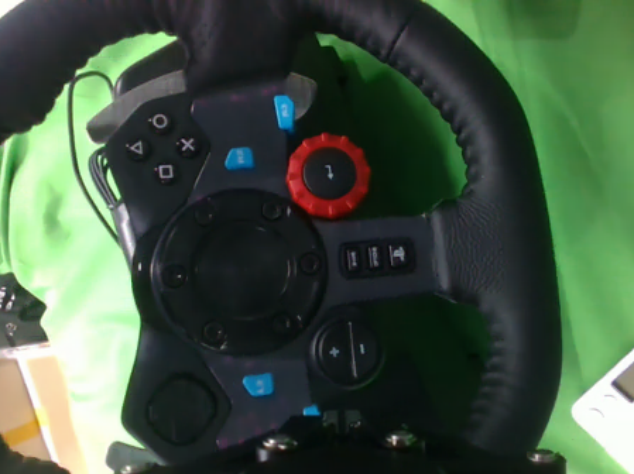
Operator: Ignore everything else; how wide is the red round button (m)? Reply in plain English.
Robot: In reality, the red round button is 0.034 m wide.
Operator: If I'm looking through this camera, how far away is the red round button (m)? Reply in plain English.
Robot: Seen from the camera, the red round button lies at a depth of 0.267 m.
